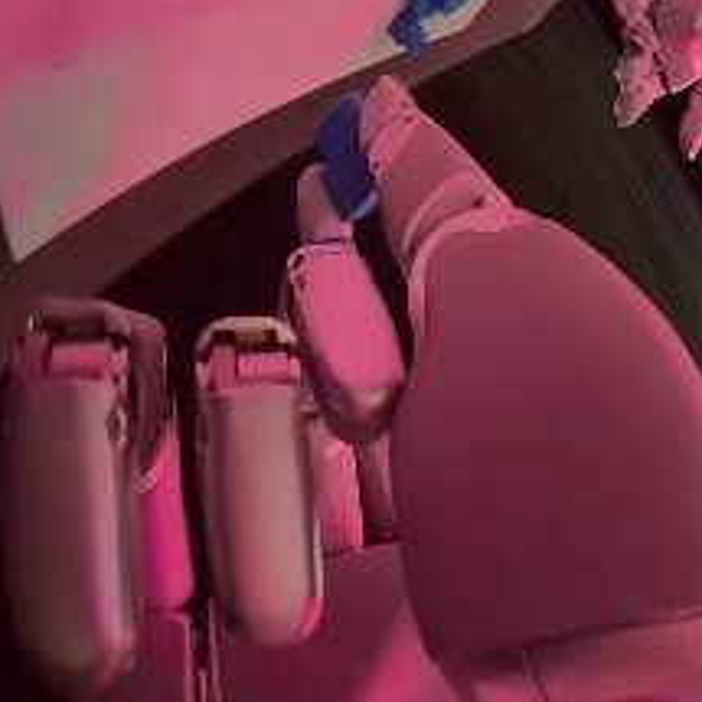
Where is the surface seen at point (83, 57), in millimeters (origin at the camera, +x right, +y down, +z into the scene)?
(-78, -62, 102)

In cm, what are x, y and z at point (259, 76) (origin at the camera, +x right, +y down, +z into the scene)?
(-4.6, -10.0, 18.8)

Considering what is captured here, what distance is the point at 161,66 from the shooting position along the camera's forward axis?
132 millimetres

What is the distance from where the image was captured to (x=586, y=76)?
155.2cm

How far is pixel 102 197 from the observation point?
0.168 meters

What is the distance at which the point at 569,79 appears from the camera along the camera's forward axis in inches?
56.34

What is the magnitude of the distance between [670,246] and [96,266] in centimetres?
201.8

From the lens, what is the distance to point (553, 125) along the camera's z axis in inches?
48.72

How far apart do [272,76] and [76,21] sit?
0.120 metres

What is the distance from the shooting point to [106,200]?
0.172 meters

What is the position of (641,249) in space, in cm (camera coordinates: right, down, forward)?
(105.6, -28.1, 135.3)

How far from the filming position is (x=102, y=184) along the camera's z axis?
160 mm

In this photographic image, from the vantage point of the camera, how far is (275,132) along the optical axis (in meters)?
0.269

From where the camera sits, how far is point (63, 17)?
86 millimetres
